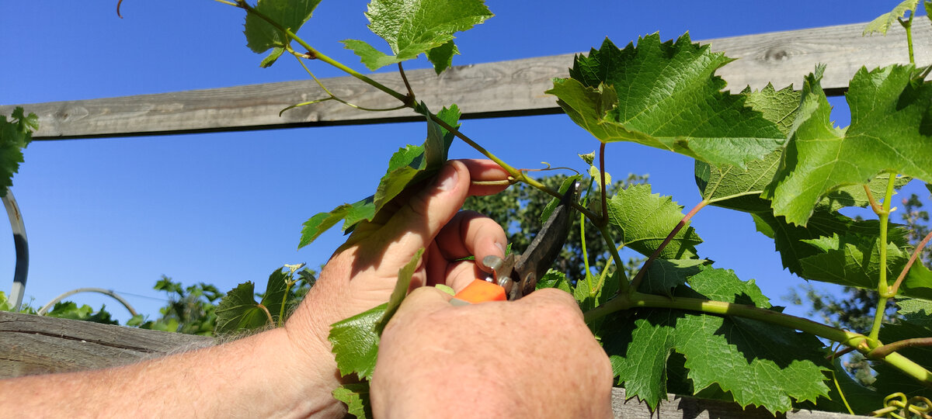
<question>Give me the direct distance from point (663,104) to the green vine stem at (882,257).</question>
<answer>~6.2 inches</answer>
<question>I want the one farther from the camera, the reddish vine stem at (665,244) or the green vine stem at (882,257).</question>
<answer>The reddish vine stem</answer>
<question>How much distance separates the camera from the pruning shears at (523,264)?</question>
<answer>~18.5 inches</answer>
